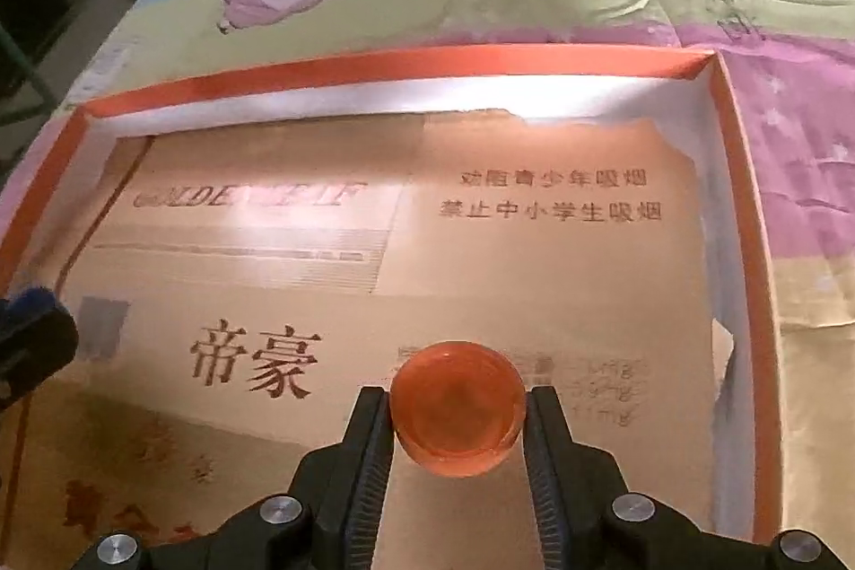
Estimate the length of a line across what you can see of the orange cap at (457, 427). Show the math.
Physical size ≈ 3.1 cm
Endpoints: (457, 341), (457, 477)
Size in pixels = 477 - 341 = 136 px
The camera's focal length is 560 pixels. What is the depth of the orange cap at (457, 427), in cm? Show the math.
Distance = focal length * physical size / size in pixels = 560 * 3.1 / 136 = 12.8 cm
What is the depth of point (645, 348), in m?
0.150
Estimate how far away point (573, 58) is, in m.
0.183
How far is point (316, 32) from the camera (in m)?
0.272
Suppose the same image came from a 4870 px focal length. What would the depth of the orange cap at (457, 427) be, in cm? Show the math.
Distance = focal length * physical size / size in pixels = 4870 * 3.1 / 136 = 111.0 cm
